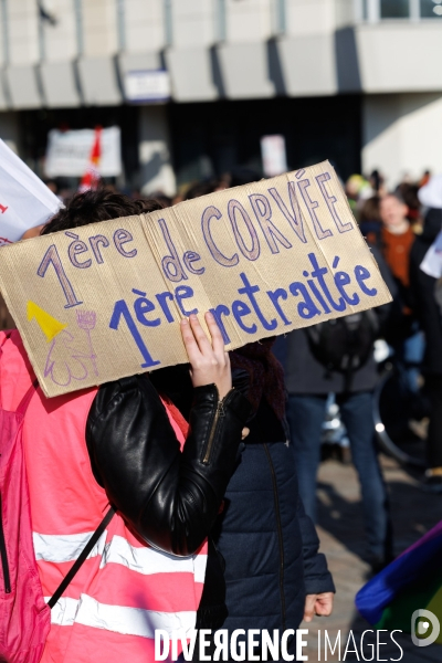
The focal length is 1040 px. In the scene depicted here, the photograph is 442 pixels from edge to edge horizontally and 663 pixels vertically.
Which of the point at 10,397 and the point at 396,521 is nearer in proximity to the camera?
the point at 10,397

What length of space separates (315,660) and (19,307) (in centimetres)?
256

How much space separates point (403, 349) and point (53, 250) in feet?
20.2

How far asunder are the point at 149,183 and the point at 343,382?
21114 mm

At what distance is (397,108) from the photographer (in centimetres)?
2214

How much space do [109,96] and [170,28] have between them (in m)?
2.23

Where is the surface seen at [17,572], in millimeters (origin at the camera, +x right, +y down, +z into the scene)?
(-422, 499, 2158)

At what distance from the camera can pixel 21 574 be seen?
2.16 m

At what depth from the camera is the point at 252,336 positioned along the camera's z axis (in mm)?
2307

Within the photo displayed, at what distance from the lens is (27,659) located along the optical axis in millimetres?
2145

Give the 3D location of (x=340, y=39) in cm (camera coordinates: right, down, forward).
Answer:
(246, -601, 2144)

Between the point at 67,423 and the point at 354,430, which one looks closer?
the point at 67,423

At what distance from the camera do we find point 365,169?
73.6ft

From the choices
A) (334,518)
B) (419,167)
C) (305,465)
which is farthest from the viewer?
(419,167)

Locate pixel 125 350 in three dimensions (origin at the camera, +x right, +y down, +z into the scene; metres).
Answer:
(-0.20, 0.04, 2.23)

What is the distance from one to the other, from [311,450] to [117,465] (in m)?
3.41

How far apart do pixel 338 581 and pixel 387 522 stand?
416mm

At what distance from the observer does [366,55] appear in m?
21.0

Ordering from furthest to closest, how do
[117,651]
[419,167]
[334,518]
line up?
[419,167] → [334,518] → [117,651]

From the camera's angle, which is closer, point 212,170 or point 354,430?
point 354,430

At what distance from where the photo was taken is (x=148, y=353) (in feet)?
7.35

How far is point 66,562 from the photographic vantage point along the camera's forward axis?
7.18ft

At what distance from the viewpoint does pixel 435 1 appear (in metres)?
20.9
